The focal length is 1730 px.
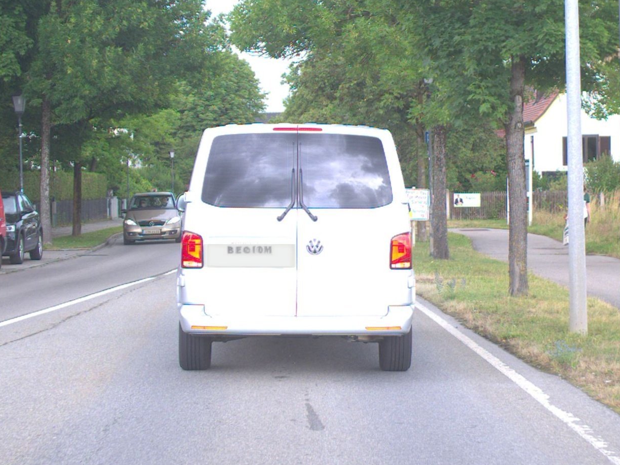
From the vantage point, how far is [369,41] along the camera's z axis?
3096 cm

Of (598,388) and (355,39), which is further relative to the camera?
(355,39)

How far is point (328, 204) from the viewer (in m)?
12.8

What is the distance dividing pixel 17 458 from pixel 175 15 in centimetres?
3888

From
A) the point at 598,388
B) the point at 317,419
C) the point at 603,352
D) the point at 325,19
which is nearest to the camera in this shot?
the point at 317,419

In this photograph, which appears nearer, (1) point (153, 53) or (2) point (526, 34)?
(2) point (526, 34)

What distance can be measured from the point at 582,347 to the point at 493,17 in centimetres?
656

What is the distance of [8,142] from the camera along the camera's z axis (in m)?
59.8

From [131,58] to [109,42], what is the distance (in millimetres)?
721

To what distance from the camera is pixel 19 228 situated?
3469cm

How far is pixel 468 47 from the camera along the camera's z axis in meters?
21.9

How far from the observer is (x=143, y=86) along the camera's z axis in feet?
149

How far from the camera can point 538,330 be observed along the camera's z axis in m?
17.4

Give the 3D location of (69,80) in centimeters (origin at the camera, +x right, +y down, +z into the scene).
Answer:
(-632, -396, 4551)

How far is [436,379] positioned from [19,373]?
328cm

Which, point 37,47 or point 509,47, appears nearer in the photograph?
point 509,47

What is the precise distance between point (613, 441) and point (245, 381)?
12.3ft

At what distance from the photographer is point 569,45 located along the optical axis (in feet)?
66.7

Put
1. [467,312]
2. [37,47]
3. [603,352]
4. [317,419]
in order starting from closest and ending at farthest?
[317,419] < [603,352] < [467,312] < [37,47]

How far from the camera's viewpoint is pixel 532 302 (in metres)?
21.1

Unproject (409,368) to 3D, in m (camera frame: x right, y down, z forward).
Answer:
(0.77, 1.04, 13.30)

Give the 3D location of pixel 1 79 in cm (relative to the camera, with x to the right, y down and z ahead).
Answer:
(-798, -393, 4485)

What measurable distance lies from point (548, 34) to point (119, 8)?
26633 mm
